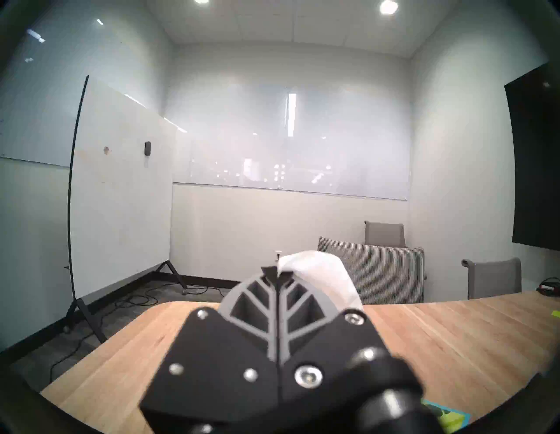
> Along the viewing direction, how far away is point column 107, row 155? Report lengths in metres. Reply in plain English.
I'd say 1.34 meters.
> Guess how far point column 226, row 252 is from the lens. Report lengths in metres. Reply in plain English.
Estimated at 2.38 meters.
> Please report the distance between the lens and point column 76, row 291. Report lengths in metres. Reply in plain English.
Depth: 1.13 meters.
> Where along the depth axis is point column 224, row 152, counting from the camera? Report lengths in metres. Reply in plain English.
I'd say 2.35 meters.
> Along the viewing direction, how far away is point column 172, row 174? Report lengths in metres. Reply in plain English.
2.23 meters, roughly.
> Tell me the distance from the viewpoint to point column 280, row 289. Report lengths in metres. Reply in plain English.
Roughly 0.10 meters.
